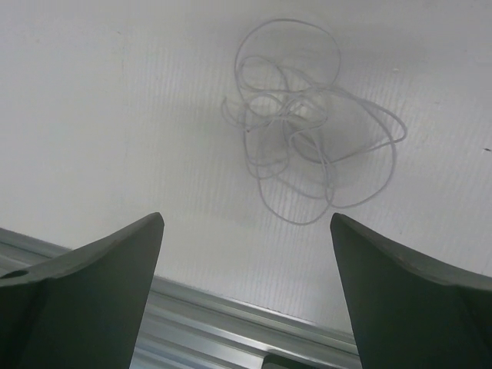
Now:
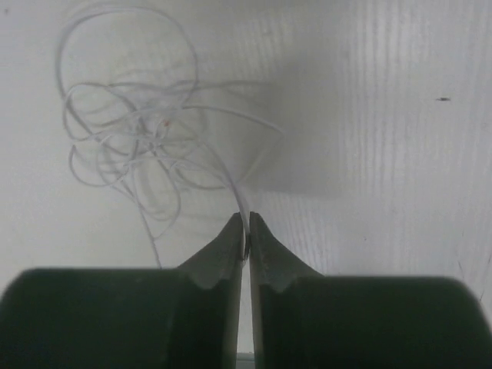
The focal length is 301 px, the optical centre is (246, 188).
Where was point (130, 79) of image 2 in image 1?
[288, 66]
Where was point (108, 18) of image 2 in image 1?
[295, 24]
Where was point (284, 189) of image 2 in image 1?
[359, 177]
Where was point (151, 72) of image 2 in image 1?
[306, 67]
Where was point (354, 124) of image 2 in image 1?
[424, 147]
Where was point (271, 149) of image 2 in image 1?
[363, 146]
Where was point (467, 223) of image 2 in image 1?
[474, 241]
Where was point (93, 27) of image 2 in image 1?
[281, 26]
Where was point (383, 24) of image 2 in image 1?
[466, 92]
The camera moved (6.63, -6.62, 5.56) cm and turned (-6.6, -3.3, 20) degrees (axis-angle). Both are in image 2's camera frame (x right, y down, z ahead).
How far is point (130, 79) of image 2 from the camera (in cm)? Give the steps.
Same point in image 1: (288, 66)
Lens distortion: small
Without the rotation = (288, 66) rotated by (6.6, 3.3, -20) degrees = (255, 12)
Parallax in x = 255 - 130 = 125 px
Pixels from centre = 255 - 246 = 9 px
Depth = (focal length × move right - pixels from centre × move ahead) / parallax = (301 × 6.63 - 9 × 5.56) / 125 = (1995.63 - 50.04) / 125 = 1945.59 / 125 = 15.6 cm
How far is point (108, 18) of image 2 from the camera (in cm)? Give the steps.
Same point in image 1: (295, 24)
Lens distortion: small
Without the rotation = (295, 24) rotated by (6.6, 3.3, -20) degrees = (246, -36)
Parallax in x = 246 - 108 = 138 px
Pixels from centre = 246 - 246 = 0 px
Depth = (focal length × move right - pixels from centre × move ahead) / parallax = (301 × 6.63 - 0 × 5.56) / 138 = (1995.63 - 0) / 138 = 1995.63 / 138 = 14.5 cm
